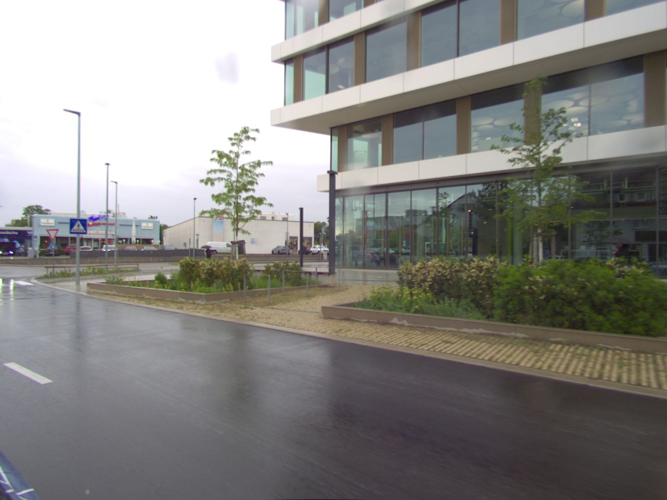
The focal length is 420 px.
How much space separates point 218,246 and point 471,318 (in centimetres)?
5742

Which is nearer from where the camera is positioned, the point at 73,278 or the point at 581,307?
the point at 581,307

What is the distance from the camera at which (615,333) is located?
6.28 metres

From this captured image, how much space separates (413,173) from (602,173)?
8.92 meters

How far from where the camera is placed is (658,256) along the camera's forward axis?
17.9m

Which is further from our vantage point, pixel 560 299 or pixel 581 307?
pixel 560 299

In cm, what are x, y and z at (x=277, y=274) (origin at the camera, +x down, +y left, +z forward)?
(94, 218, 1602)

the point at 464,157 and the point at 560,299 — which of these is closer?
the point at 560,299

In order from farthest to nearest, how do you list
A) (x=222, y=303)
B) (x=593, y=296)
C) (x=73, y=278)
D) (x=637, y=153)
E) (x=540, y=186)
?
(x=73, y=278) > (x=637, y=153) > (x=222, y=303) > (x=540, y=186) > (x=593, y=296)

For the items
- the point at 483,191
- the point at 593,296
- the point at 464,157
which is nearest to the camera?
the point at 593,296

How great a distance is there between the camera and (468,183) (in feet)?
73.9

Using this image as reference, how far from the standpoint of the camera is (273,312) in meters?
9.97

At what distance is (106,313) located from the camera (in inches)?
585

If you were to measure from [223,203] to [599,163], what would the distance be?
16.7 meters

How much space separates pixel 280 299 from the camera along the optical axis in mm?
12385

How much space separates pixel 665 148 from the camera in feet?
56.3

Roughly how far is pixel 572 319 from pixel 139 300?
11.7 m

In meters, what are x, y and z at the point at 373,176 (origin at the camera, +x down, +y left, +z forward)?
(-4.39, -2.42, 25.41)

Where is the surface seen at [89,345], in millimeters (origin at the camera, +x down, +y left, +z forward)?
(4470, 11740, 19666)

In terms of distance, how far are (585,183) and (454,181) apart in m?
13.4

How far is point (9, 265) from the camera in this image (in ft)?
152

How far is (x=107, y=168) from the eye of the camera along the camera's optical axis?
31.2 meters

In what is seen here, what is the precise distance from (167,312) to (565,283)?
911cm
